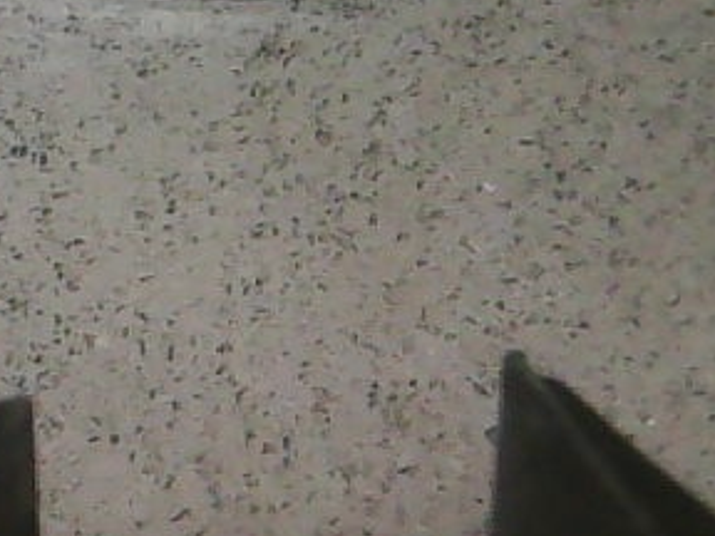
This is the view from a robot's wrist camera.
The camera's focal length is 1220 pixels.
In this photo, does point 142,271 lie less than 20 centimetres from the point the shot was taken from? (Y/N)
N.

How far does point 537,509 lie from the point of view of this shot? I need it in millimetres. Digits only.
104

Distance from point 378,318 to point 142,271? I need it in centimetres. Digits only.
5.1

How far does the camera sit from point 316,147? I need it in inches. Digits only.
10.8

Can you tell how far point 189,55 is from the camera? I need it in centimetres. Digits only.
28.5

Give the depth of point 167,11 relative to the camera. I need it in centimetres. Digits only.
29.1

